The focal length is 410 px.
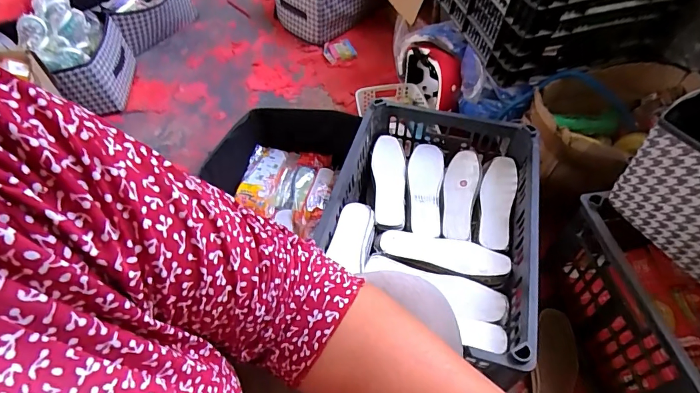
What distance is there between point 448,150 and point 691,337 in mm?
563

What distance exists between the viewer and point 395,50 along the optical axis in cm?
126.3

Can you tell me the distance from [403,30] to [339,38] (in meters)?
0.366

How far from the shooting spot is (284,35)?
1655mm

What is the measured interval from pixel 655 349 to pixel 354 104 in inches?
38.39

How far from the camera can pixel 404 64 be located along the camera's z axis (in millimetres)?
1254

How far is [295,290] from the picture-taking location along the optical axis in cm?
30.6

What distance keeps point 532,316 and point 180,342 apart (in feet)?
1.574

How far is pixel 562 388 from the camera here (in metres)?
0.755

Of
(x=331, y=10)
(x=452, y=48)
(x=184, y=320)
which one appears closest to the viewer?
(x=184, y=320)

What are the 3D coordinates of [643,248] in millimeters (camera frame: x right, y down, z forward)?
(609, 109, 848)

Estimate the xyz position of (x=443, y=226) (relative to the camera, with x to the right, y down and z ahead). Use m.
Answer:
(0.179, 0.057, 0.783)

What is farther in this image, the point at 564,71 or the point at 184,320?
the point at 564,71

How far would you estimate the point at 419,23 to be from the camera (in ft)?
4.479

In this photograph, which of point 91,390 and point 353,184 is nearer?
point 91,390

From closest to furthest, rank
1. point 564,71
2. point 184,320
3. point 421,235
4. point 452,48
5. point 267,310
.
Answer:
1. point 184,320
2. point 267,310
3. point 421,235
4. point 564,71
5. point 452,48

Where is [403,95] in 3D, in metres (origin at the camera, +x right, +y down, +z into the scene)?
(0.159, -0.302, 1.224)

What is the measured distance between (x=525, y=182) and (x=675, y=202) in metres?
0.240

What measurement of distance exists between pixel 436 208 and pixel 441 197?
0.095 ft

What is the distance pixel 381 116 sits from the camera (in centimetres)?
87.3

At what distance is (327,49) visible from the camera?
1525 mm

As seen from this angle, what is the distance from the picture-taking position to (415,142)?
36.22 inches

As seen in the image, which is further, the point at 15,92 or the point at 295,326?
the point at 295,326
